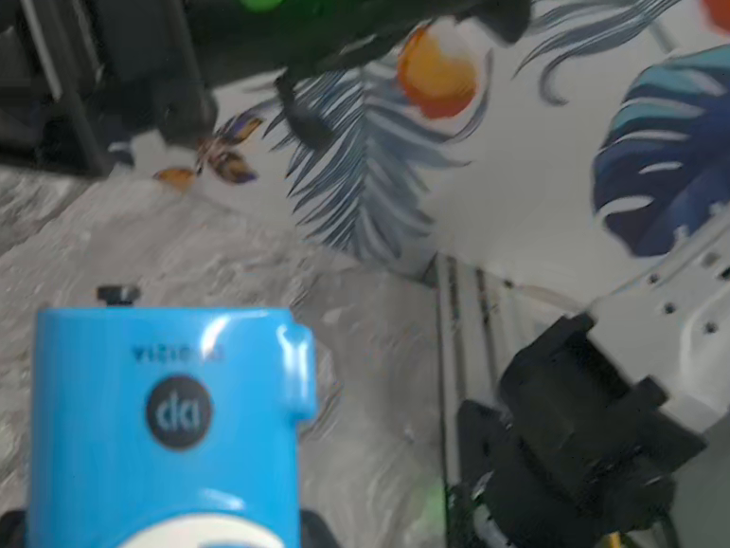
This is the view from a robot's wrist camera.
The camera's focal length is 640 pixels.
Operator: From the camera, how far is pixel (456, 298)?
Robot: Relative to the camera, pixel (456, 298) sits at a depth of 0.700 metres.
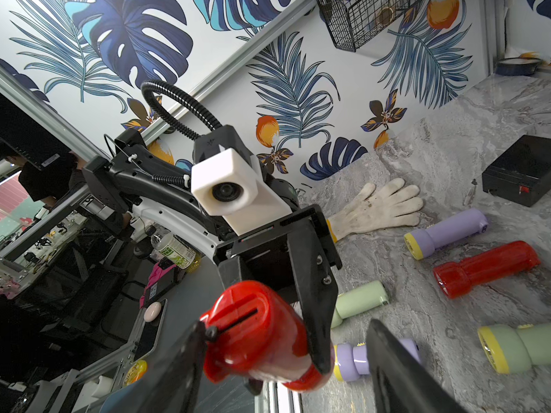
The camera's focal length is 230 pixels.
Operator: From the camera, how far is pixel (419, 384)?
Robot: Relative to the camera, pixel (419, 384) sits at a depth of 0.061 metres.
